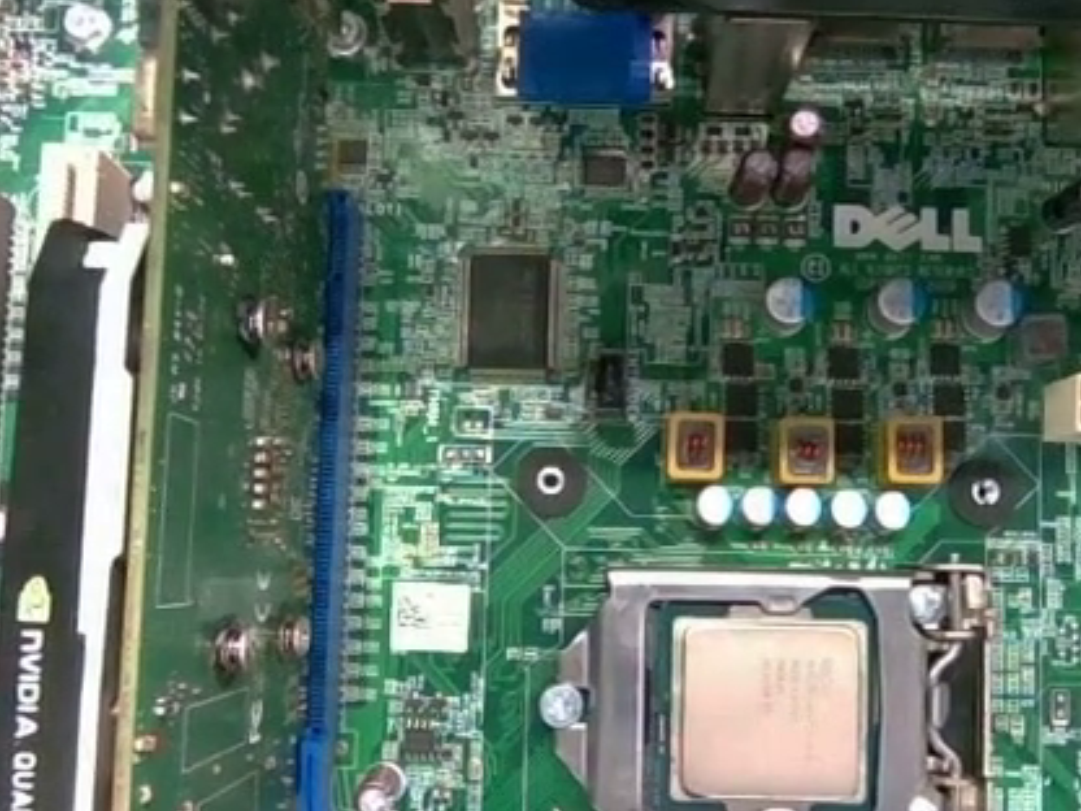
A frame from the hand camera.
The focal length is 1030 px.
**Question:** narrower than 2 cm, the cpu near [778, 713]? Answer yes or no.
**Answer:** No.

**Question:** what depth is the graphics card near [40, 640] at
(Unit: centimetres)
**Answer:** Somewhere near 10.4 cm.

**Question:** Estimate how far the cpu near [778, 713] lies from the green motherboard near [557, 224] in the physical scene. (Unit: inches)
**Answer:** 3.6 in or so.

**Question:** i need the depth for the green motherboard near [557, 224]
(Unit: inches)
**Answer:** The green motherboard near [557, 224] sits about 7.1 in away.

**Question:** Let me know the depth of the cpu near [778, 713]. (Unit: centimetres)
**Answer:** The depth is 17.0 cm.

